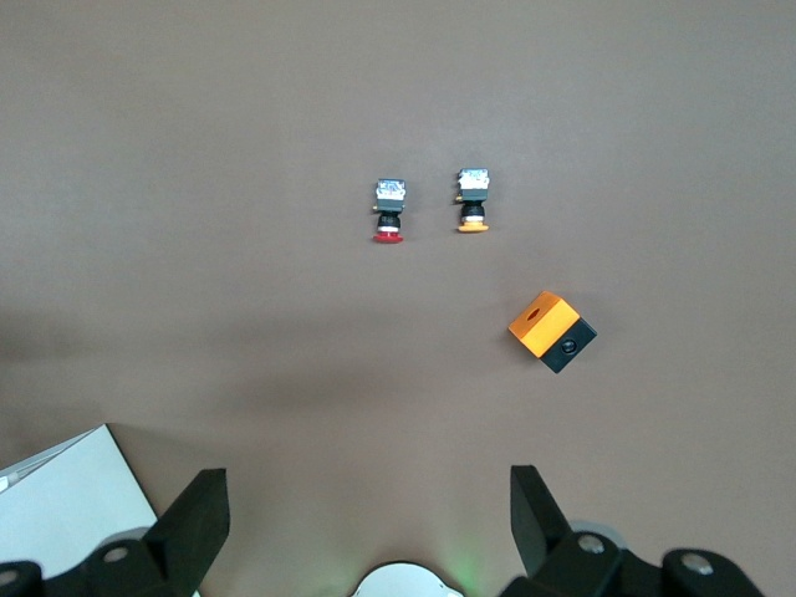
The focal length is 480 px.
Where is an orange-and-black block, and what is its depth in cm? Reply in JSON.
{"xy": [551, 328], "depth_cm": 58.3}
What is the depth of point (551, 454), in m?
0.692
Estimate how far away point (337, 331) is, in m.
0.663
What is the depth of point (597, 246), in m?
0.643
